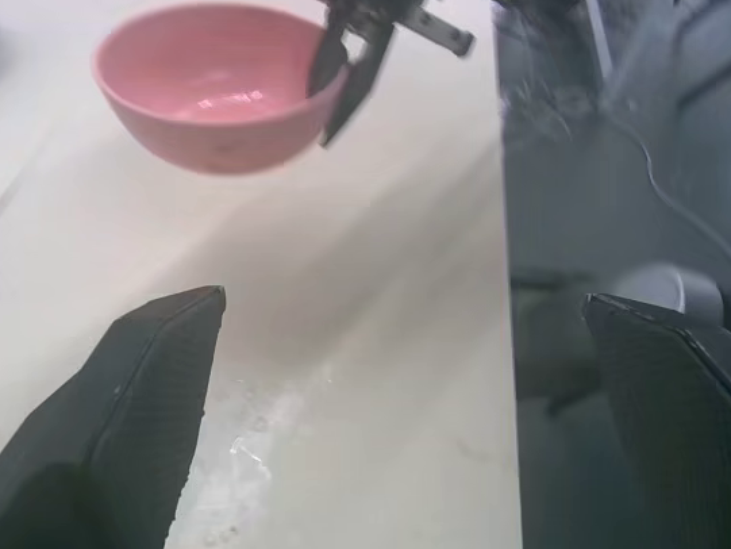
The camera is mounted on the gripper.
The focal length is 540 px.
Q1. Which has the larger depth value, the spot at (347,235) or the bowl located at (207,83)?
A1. The spot at (347,235), it's more distant.

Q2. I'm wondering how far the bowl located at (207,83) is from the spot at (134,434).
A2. Roughly 12.2 inches.

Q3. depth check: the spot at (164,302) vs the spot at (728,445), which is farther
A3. The spot at (164,302), I'd say.

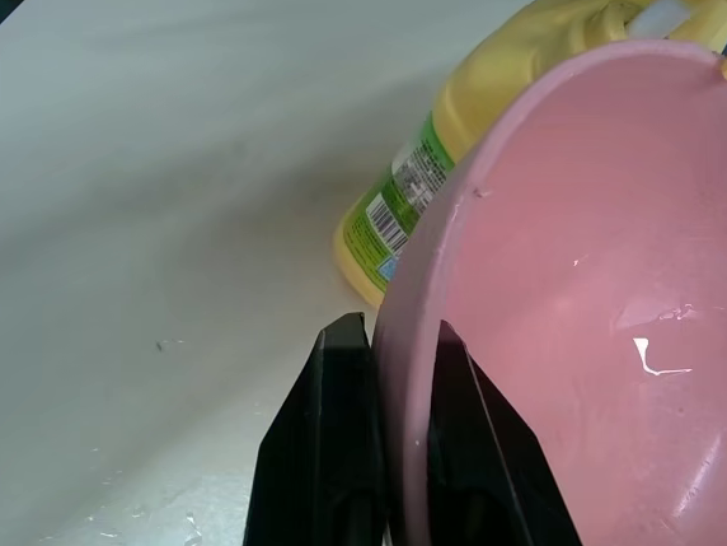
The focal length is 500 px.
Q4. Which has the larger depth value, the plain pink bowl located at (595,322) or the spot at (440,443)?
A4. The plain pink bowl located at (595,322), it's more distant.

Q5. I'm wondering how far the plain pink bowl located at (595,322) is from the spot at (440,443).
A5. Roughly 3.9 inches.

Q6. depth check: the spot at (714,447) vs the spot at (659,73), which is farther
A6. The spot at (714,447), I'd say.

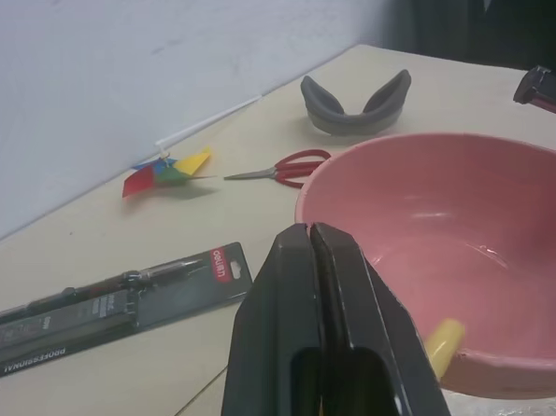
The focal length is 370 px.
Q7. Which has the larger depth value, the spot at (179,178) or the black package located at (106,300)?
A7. The spot at (179,178), it's more distant.

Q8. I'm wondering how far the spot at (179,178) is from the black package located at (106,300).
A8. Roughly 7.8 inches.

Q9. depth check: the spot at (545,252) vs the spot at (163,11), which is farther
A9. The spot at (163,11), I'd say.

